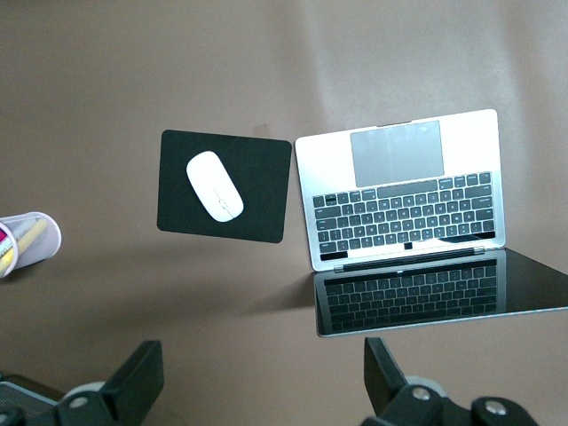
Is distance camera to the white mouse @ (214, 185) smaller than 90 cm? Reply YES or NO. YES
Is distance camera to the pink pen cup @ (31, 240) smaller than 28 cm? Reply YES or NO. NO
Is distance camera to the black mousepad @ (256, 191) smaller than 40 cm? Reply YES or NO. NO
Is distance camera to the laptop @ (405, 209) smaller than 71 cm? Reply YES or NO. YES
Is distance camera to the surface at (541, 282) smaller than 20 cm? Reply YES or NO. NO
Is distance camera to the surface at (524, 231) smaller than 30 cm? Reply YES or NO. NO
